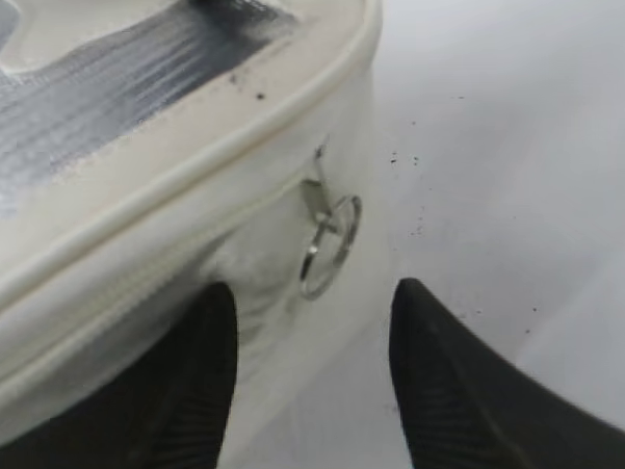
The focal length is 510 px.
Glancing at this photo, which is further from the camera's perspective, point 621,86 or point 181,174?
point 621,86

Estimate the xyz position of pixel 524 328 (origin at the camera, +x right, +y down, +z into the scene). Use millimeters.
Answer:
(76, 34, 185)

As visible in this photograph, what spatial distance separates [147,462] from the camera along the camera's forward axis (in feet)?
0.207

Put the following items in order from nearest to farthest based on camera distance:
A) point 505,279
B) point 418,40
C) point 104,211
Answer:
point 104,211 < point 505,279 < point 418,40

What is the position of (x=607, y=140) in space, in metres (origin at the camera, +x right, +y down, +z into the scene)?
(0.124, -0.039, 0.213)

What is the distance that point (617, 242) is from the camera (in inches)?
7.64

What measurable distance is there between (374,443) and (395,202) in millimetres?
97

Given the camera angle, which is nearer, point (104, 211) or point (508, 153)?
point (104, 211)

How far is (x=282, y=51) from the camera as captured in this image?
9.7 cm

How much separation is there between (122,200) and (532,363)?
0.504ft

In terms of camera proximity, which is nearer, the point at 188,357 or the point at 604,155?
the point at 188,357

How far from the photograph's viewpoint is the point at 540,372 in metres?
0.178

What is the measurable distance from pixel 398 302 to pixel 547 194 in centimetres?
12.9

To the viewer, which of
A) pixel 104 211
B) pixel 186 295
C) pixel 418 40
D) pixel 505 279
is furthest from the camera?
pixel 418 40

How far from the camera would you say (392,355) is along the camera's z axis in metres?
0.119

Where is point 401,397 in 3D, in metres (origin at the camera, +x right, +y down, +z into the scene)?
(0.019, 0.035, 0.111)

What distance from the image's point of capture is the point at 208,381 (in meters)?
0.097

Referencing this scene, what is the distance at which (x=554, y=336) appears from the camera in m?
0.183

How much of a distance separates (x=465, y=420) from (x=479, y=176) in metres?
0.165

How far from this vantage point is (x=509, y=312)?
18.9 centimetres

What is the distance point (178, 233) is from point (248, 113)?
24 mm

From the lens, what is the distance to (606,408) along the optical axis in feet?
0.558

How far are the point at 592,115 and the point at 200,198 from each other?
198mm
